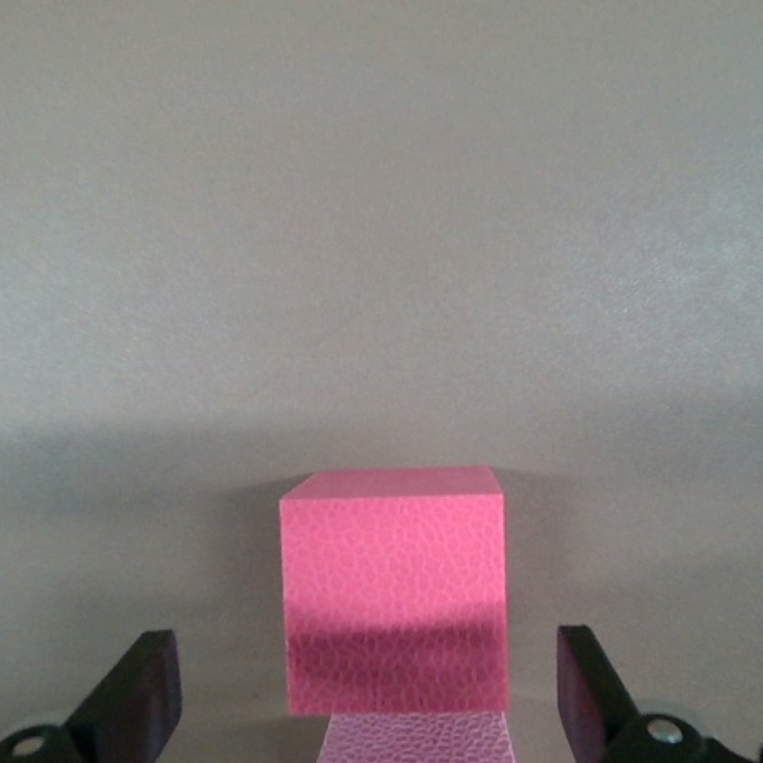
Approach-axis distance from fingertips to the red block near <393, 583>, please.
6 millimeters.

